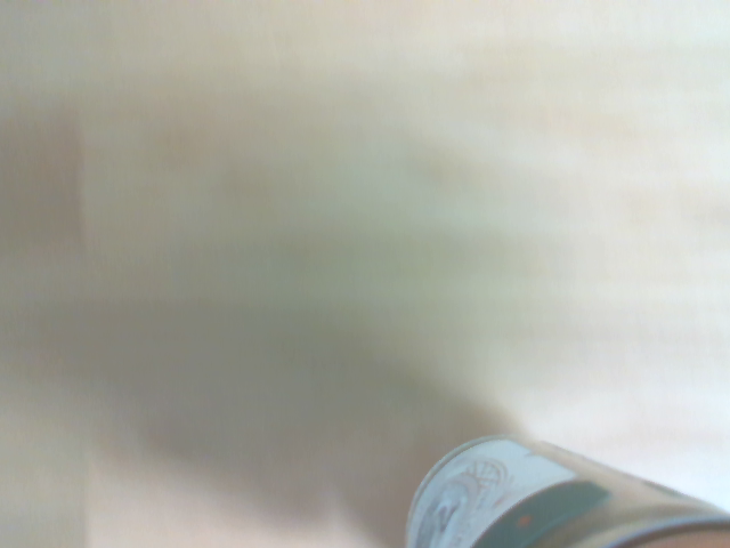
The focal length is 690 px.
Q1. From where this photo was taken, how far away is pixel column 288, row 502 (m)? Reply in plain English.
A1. Pixel column 288, row 502 appears at a camera distance of 0.177 metres.

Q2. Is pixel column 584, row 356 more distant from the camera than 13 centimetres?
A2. Yes

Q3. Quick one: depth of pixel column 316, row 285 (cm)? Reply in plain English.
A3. The camera is separated from pixel column 316, row 285 by 18.2 centimetres.

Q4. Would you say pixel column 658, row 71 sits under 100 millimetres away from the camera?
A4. No

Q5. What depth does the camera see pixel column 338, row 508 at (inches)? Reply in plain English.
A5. Pixel column 338, row 508 sits 6.9 inches from the camera.

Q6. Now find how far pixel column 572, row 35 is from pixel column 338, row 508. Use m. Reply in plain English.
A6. As the crow flies, pixel column 338, row 508 to pixel column 572, row 35 is 0.138 metres.

